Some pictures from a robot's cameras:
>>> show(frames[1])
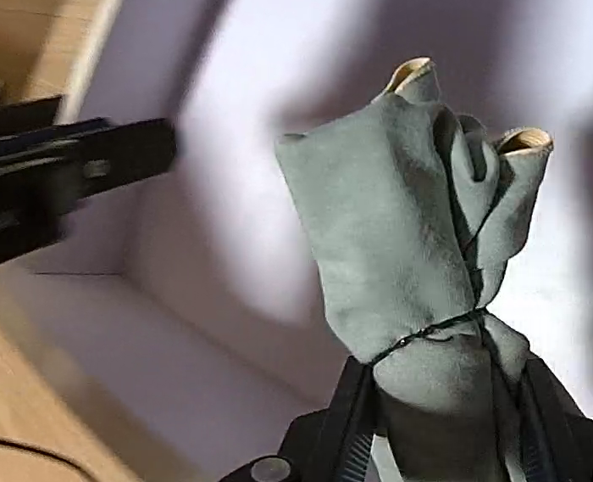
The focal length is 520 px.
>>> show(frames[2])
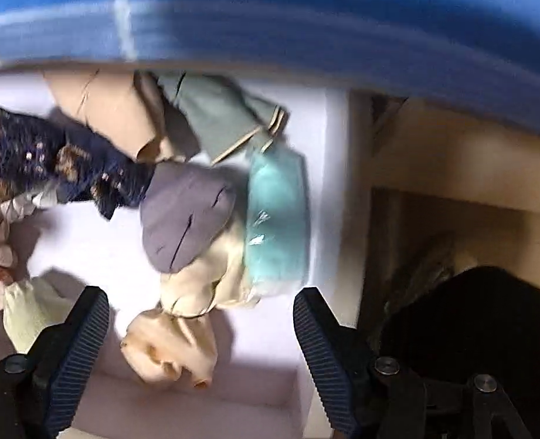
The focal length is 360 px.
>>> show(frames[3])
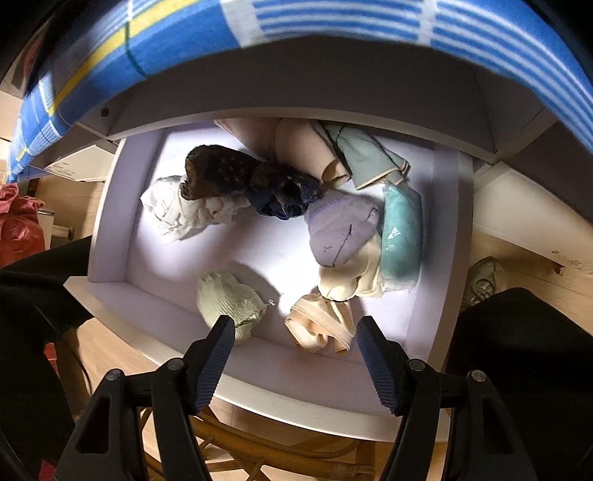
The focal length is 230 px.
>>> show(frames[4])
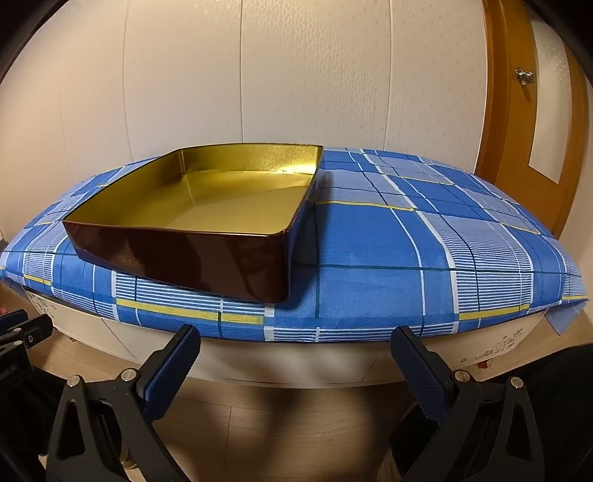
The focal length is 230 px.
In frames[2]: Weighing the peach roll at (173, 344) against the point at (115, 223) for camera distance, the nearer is the peach roll at (173, 344).
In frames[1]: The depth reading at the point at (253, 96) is 306 millimetres.
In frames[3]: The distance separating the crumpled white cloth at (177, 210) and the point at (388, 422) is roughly 289 millimetres.
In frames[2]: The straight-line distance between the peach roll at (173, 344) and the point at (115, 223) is 116 millimetres.
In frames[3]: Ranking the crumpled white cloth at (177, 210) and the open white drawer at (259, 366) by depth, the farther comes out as the crumpled white cloth.
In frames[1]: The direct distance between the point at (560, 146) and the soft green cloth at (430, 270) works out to 151 millimetres.
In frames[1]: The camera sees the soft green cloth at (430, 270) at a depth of 98 millimetres.
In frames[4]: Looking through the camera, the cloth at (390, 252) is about 206 millimetres away.
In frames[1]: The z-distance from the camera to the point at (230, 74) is 318 millimetres.
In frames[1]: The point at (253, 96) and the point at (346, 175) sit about 223 millimetres from each other.
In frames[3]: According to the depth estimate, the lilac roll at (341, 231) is 190 millimetres from the camera.
